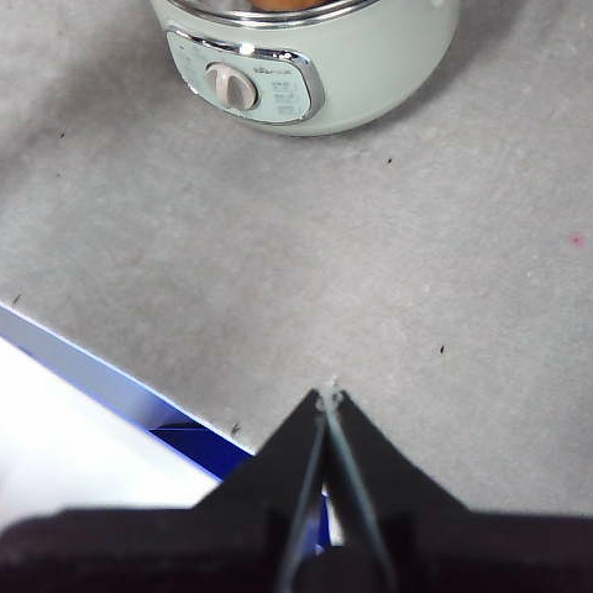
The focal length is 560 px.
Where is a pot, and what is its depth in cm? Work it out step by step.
Location: (360, 74)
Opposite edges: (176, 67), (436, 67)
Apparent size = 436 - 176 = 260 px
Physical size ≈ 20.3 cm
Distance from the camera = focal length * physical size / apparent size = 560 * 20.3 / 260 = 43.7 cm
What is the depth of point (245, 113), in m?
0.425
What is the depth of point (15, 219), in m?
0.492
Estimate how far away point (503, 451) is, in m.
0.383
